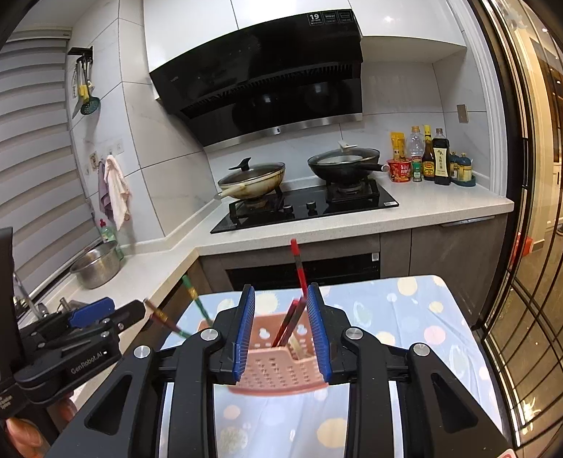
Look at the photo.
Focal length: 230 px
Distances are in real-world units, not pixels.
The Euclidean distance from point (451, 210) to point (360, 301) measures 50 centimeters.
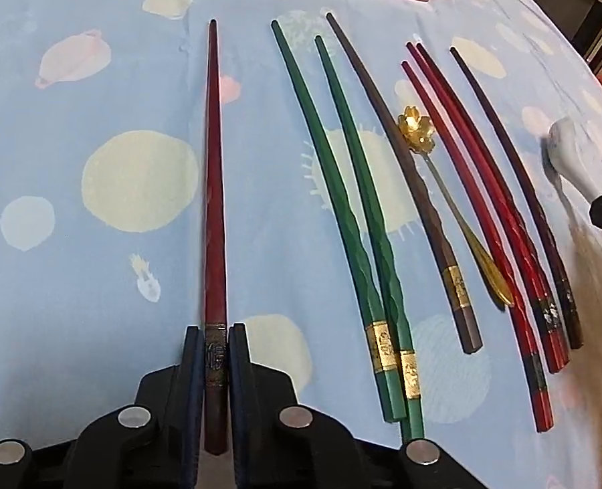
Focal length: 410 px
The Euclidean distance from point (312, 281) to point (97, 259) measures 8 centimeters.
